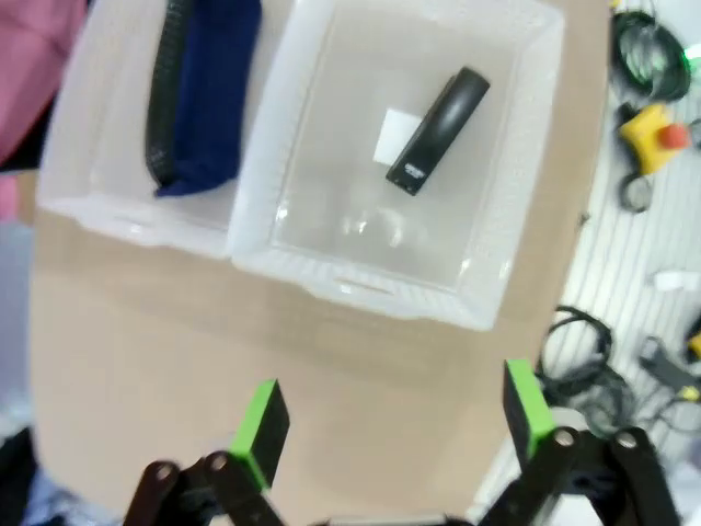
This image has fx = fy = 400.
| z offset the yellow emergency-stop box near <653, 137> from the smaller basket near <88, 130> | 0.092 m |
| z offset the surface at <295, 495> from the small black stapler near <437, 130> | 0.107 m |
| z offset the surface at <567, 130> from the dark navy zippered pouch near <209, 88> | 0.050 m |
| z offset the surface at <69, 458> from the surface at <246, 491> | 0.325 m |
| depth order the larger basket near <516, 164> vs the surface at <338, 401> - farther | the surface at <338, 401> |
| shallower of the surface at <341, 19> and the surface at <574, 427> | the surface at <574, 427> |
